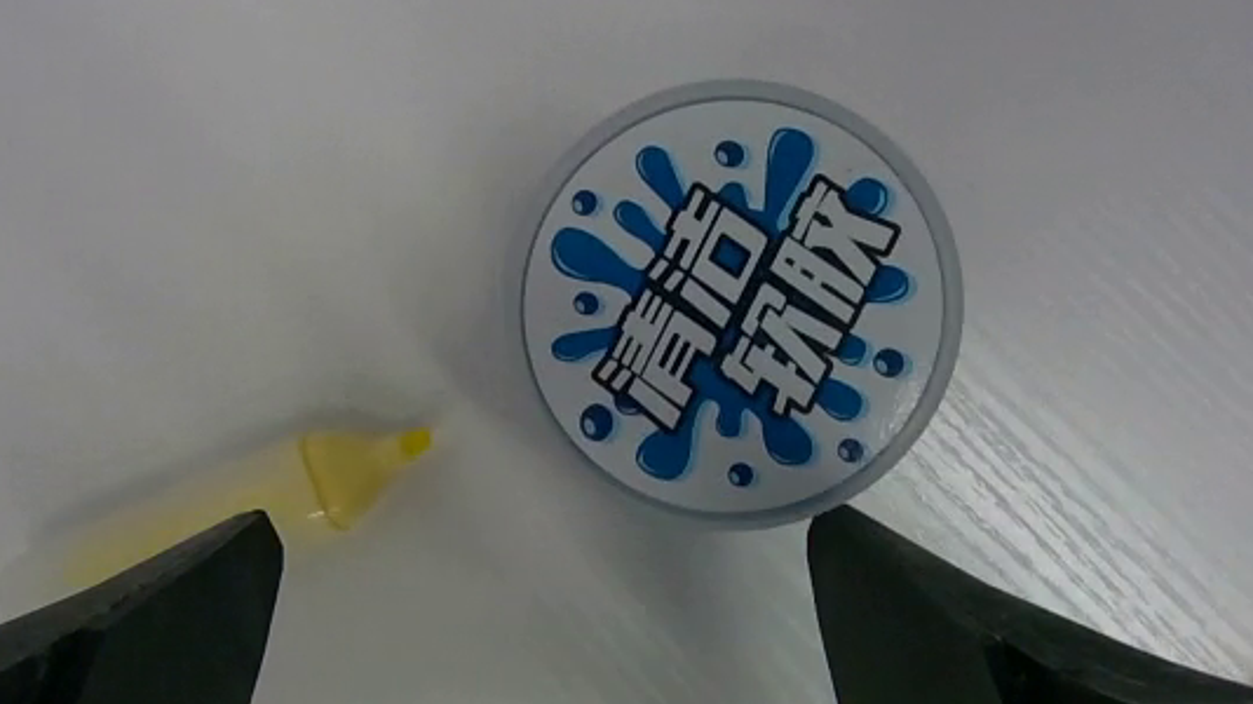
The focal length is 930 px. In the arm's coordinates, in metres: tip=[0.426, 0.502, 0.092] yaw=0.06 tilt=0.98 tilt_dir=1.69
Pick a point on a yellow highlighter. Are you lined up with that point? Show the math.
Yellow highlighter: at (317, 482)
Spot straight below the gripper: (572, 519)
Offset right in the picture ≈ -0.052 m
Offset up in the picture ≈ 0.008 m
Picture right, in the arm's axes = (cos(yaw), sin(yaw)) = (cos(0.06), sin(0.06)) = (0.998, 0.060)
Picture up, in the arm's axes = (-sin(yaw), cos(yaw)) = (-0.060, 0.998)
Move = offset right × picture right + offset up × picture up = -0.052 × (0.998, 0.060) + 0.008 × (-0.060, 0.998) = (-0.052, 0.005) m
Goal = tip + move = (0.426, 0.502) + (-0.052, 0.005) = (0.374, 0.507) m
Length of the move = √((-0.052)² + 0.005²) = 0.052 m
Lined up (within 0.02 m)? 0.052 ≥ 0.02, so no
